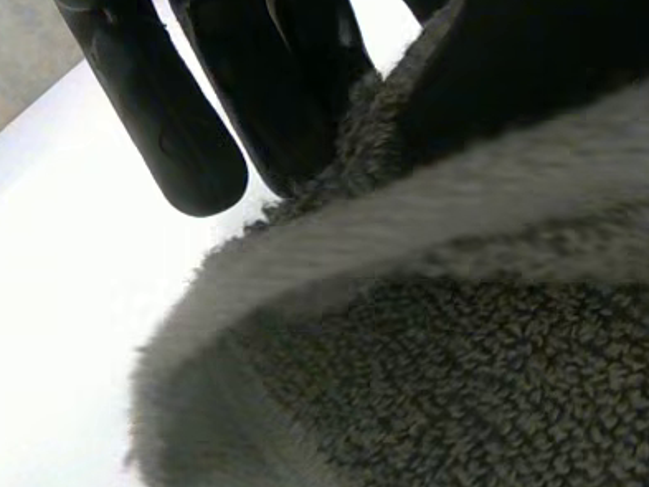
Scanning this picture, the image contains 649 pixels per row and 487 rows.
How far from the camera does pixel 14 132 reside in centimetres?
51.6

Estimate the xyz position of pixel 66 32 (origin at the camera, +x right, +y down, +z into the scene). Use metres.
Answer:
(-0.205, -0.169, 0.523)

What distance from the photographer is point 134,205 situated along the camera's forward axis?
294mm

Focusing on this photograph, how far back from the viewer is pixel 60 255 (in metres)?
0.311

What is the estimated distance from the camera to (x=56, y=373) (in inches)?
9.62

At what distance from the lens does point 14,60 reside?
523mm

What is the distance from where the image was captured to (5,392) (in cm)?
26.0

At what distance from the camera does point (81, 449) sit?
0.207 m

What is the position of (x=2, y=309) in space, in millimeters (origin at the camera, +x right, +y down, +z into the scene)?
(-147, 30, 311)

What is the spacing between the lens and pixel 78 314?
0.263 meters

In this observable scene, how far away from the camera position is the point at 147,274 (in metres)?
0.250
